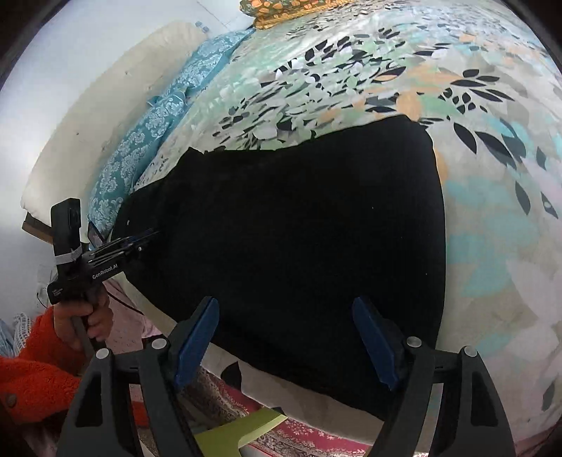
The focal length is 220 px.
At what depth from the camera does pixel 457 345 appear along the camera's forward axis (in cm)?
7.7

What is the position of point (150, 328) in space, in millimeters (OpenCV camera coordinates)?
(-324, 210, 423)

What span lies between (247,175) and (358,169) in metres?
0.112

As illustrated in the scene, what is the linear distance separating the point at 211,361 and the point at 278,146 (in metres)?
0.239

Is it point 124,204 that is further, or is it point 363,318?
point 124,204

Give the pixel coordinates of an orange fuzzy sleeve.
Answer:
(32,355)

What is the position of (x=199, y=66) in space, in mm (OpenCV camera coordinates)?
(-410, -850, 731)

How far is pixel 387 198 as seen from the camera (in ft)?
0.420

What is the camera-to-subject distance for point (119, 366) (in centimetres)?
5.5

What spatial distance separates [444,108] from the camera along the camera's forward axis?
0.130 metres

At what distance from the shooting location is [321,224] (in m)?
0.147

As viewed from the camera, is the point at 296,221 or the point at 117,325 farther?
the point at 117,325

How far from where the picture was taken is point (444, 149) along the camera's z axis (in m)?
0.121

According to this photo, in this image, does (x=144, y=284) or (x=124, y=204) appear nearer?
(x=144, y=284)

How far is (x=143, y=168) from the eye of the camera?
2.070 feet

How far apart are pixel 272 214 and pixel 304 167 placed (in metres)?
0.048

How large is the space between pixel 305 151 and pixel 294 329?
143 millimetres

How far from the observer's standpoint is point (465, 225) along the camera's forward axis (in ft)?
0.318

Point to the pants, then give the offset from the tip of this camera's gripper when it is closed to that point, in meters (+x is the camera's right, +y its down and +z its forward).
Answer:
(299, 228), offset (0.010, -0.046, 0.026)
